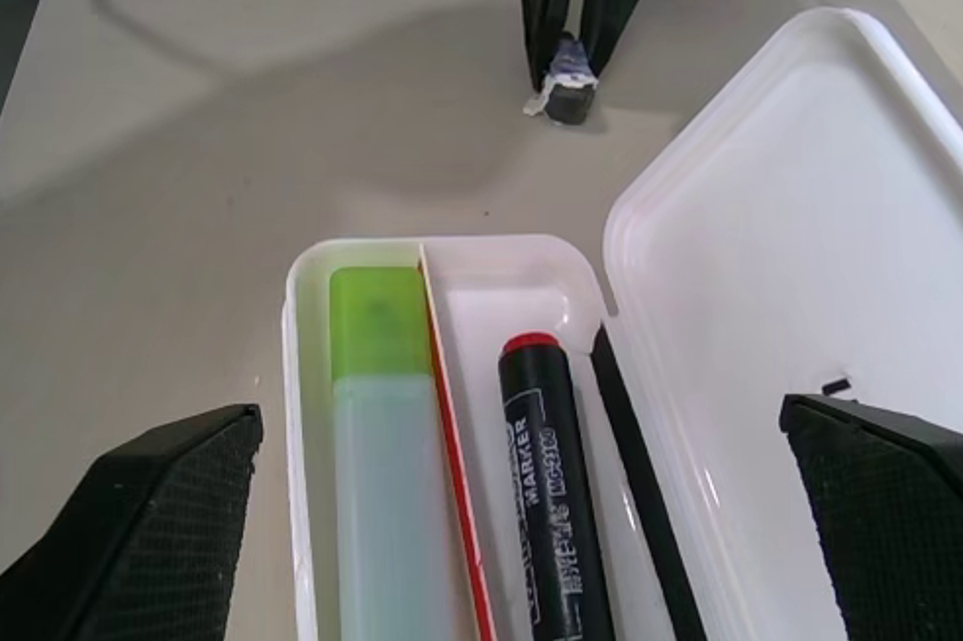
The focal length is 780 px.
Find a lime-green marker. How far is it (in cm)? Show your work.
Position in the image: (399, 557)
Opposite edges: (337, 499), (445, 494)
Span in pixels = sqrt((445 - 337)**2 + (499 - 494)**2) = 108 px
Actual span ~ 2.6 cm
Distance = focal length * actual span / span in pixels = 780 * 2.6 / 108 = 18.8 cm
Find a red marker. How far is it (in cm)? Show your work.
Position in the image: (573, 626)
Opposite edges: (527, 591), (603, 579)
Span in pixels = sqrt((603 - 527)**2 + (591 - 579)**2) = 77 px
Actual span ~ 1.7 cm
Distance = focal length * actual span / span in pixels = 780 * 1.7 / 77 = 17.2 cm
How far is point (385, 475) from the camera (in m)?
0.19
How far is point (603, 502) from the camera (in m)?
0.20
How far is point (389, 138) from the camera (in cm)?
28.2
